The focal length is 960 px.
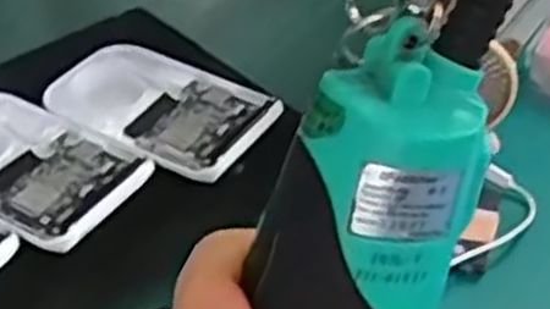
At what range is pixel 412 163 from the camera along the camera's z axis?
19.9cm

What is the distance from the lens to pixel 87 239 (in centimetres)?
57.8

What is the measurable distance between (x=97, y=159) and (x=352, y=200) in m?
0.459

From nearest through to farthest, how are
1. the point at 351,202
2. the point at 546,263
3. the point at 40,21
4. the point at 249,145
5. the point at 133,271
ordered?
the point at 351,202, the point at 133,271, the point at 249,145, the point at 546,263, the point at 40,21

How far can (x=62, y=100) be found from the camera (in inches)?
27.02

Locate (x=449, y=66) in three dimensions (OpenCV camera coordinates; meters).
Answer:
(0.038, -0.019, 0.205)

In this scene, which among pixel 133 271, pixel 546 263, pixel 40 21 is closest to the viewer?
pixel 133 271

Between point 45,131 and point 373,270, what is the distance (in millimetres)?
488

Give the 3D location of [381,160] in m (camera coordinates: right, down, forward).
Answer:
(0.022, 0.001, 0.198)

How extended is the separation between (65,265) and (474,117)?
16.03 inches

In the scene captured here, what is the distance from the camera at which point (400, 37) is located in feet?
0.664

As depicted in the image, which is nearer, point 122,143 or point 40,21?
point 122,143

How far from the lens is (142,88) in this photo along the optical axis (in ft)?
2.293

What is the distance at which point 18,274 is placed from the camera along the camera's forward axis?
0.559 meters

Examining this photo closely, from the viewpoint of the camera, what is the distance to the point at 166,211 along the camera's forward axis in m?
0.606

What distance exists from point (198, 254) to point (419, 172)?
0.058m

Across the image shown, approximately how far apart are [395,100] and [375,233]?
0.029 metres

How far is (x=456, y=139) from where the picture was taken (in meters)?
0.199

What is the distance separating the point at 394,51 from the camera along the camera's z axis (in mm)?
203

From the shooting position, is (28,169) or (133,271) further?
(28,169)

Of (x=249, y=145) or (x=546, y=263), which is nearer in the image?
(x=249, y=145)

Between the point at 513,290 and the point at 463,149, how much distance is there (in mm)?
563

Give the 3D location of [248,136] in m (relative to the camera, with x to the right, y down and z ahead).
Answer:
(-0.017, -0.012, 0.639)
